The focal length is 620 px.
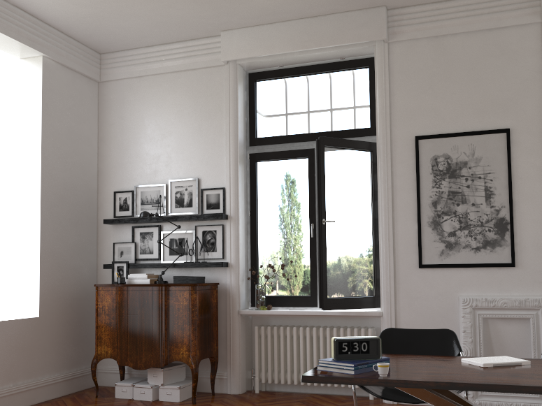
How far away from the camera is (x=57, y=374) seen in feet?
21.5

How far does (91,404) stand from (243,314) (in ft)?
5.97

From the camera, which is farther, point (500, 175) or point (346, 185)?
point (346, 185)

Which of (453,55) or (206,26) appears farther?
(206,26)

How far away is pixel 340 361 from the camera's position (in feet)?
11.2

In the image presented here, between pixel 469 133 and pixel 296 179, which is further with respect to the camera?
pixel 296 179

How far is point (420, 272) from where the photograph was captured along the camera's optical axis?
613cm

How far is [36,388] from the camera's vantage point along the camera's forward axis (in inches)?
245

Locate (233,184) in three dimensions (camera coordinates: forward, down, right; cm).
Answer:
(686, -21, -41)

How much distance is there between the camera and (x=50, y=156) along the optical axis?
263 inches

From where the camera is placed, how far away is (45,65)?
6693mm

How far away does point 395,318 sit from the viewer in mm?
6166

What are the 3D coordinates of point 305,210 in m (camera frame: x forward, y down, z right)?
(6.88, 0.09, 0.38)

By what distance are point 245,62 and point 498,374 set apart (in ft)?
15.5

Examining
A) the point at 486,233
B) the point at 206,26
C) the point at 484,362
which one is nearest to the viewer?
the point at 484,362

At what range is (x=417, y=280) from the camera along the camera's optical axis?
614 centimetres

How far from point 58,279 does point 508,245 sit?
4.65 m

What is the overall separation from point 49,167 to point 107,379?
8.34 feet

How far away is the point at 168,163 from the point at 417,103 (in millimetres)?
2841

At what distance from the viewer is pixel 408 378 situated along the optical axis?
3.19 meters

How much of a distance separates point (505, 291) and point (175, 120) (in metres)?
4.01

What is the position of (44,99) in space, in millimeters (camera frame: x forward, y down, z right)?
(6647, -1104, -2421)

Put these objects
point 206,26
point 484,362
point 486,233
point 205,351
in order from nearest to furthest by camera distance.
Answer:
point 484,362
point 486,233
point 205,351
point 206,26
